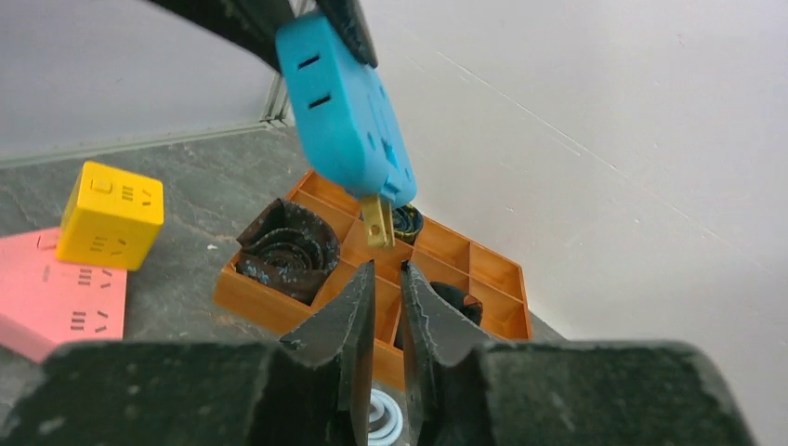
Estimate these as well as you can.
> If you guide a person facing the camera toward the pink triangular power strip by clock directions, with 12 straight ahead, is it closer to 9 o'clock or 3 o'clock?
3 o'clock
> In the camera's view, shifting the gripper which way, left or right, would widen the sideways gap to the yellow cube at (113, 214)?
right
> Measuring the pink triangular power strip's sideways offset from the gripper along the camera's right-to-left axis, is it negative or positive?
positive
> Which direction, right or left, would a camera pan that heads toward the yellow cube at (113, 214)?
left
